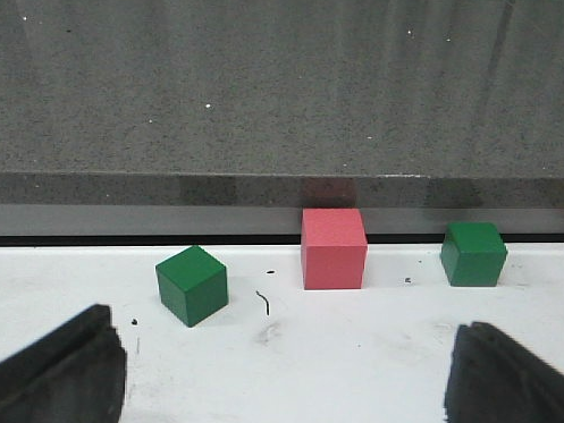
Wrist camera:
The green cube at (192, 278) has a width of 7.0 centimeters.
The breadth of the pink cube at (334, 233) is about 6.5 centimeters.
